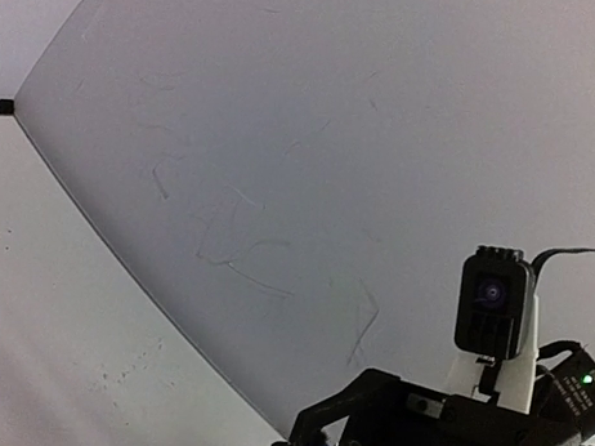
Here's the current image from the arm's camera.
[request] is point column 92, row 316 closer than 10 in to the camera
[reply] No
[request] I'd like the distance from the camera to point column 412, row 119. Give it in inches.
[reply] The camera is 19.5 in from point column 412, row 119.
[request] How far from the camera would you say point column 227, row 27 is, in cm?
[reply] That's 52.1 cm.
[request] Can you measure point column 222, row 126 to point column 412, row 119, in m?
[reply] Around 0.237 m.
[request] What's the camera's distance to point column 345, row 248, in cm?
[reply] Roughly 53.9 cm from the viewpoint.
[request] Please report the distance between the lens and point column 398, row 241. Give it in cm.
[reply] Looks like 52.4 cm.
